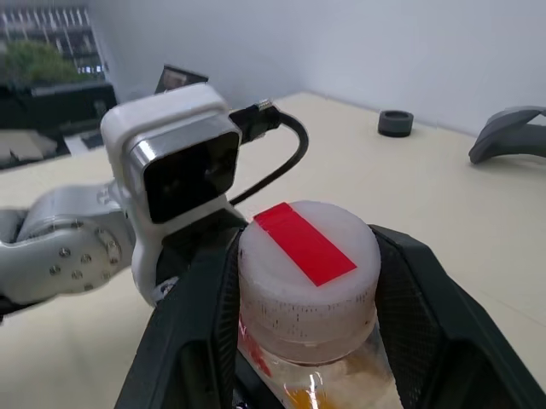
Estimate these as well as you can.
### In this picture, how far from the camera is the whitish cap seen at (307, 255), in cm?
about 8.9 cm

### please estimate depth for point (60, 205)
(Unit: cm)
about 20.5 cm

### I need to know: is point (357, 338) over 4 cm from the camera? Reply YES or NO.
YES

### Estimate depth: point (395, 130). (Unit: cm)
about 63.5 cm

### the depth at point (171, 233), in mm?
about 165 mm

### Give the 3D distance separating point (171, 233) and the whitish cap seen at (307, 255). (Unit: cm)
about 9.5 cm

